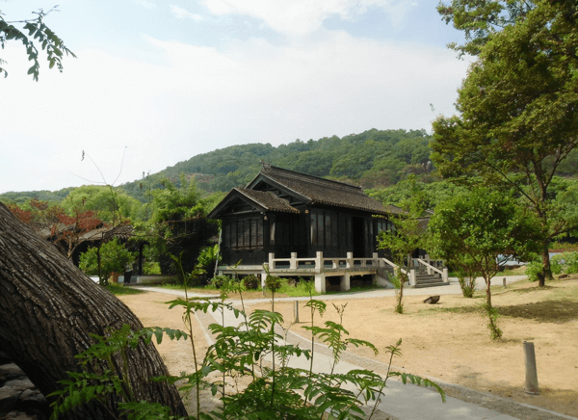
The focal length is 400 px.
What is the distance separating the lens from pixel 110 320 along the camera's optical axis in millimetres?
3105

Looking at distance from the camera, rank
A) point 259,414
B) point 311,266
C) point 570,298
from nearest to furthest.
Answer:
1. point 259,414
2. point 570,298
3. point 311,266

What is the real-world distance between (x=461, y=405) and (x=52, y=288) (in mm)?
4919

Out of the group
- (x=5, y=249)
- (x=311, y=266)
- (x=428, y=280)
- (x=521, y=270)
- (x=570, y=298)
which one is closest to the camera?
(x=5, y=249)

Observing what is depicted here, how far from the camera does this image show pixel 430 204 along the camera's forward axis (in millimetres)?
50000

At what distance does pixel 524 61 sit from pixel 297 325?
10.7m

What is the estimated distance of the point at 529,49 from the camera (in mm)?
12141

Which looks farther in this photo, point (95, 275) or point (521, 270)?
point (521, 270)

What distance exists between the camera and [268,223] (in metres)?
22.1

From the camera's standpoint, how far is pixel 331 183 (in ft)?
97.6

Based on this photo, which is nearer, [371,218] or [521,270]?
[371,218]

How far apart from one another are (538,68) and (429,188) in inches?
1780

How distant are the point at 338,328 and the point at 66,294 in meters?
2.06

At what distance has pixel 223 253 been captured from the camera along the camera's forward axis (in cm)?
2425

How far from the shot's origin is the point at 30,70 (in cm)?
486

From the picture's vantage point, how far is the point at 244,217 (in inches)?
912

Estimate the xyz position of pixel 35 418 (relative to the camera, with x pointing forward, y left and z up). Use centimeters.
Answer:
(337, 216, -177)

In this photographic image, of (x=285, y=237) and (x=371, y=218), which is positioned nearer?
(x=285, y=237)

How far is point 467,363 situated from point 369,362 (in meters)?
1.90

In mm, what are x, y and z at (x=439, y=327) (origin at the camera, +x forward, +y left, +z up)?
(10898, -4151, -3223)

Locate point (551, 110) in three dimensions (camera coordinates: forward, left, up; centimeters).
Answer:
(1266, -839, 319)

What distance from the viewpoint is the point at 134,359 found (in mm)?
3004

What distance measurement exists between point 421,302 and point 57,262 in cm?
1444
